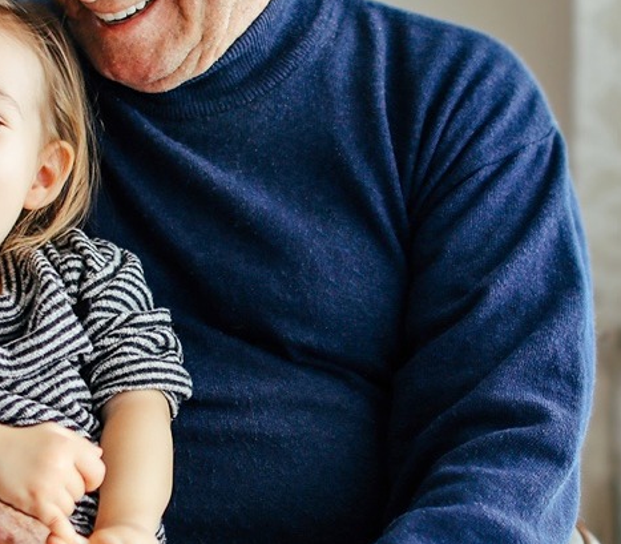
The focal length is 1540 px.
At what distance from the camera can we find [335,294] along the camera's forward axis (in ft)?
4.79

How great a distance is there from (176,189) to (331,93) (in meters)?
0.18

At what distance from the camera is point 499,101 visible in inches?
59.1

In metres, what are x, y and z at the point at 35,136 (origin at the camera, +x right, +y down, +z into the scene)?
(-0.24, -0.12, 1.34)

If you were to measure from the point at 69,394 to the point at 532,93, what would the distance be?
1.85 feet

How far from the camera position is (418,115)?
1.48 m

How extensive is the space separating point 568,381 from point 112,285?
407mm

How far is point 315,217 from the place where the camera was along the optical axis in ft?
4.85

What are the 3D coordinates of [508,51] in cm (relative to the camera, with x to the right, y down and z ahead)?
(20, -22, 156)

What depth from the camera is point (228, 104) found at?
1.50m

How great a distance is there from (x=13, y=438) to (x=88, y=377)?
0.50 ft

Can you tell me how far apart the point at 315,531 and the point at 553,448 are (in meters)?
0.24

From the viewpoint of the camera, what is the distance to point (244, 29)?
1.52 meters

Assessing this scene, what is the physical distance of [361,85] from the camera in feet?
4.96

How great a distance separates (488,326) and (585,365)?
0.09 metres

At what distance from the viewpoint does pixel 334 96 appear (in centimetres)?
150

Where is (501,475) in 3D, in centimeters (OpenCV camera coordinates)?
(16, 17, 129)

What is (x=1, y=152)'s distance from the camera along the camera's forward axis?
129cm
